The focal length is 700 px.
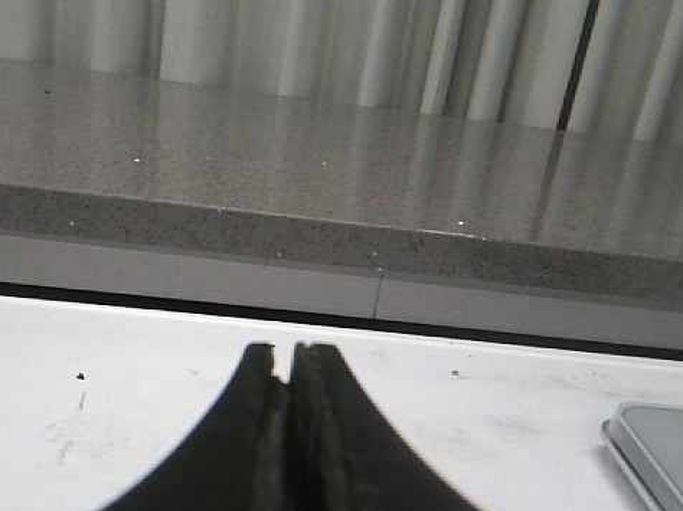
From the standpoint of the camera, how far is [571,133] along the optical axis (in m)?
1.210

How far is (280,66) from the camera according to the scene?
1144 millimetres

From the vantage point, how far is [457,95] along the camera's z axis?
3.988ft

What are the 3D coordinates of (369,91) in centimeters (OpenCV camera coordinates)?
(4.6, -27.2, 116.6)

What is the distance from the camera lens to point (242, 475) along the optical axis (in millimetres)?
73

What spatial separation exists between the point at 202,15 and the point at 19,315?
0.695 m

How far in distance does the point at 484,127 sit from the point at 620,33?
283 millimetres

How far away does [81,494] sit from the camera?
0.376 metres

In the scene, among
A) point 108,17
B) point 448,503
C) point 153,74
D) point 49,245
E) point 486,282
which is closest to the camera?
point 448,503

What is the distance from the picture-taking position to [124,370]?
49.4 centimetres

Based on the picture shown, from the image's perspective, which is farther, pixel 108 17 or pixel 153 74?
pixel 153 74

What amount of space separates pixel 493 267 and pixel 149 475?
546mm

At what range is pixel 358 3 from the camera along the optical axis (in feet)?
3.723

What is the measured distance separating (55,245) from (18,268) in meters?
0.039

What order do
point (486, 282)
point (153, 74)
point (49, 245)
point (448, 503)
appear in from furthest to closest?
point (153, 74) → point (486, 282) → point (49, 245) → point (448, 503)

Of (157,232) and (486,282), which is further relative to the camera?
(486,282)

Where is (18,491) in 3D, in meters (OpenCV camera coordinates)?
(-0.171, 0.125, 0.370)

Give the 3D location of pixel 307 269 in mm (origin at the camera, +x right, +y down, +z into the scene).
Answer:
(-29, 12, 595)

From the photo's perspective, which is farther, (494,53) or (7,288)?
(494,53)

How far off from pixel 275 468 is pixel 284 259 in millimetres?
507

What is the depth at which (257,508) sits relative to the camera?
0.069m

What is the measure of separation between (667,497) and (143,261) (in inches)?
15.94

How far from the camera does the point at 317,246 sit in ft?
1.910
